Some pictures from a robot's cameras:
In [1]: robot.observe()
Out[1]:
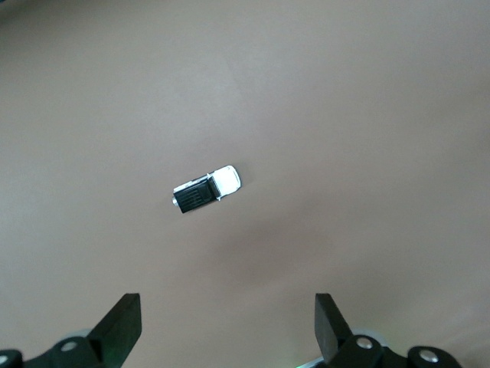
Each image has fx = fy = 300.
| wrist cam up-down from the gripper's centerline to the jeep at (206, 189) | up by 0.024 metres |
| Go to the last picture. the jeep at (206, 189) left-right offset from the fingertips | left by 0.066 metres |
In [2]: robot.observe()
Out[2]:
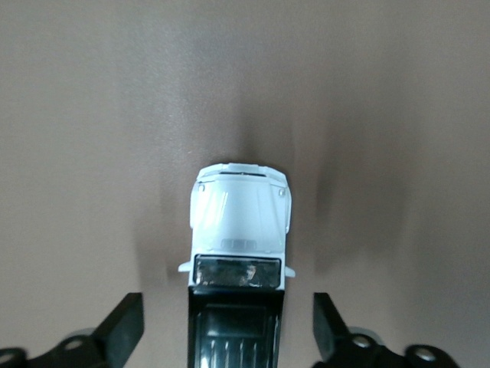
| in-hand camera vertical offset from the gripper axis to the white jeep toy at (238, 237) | up by 0.040 metres |
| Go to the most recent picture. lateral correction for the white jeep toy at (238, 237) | right by 0.006 metres |
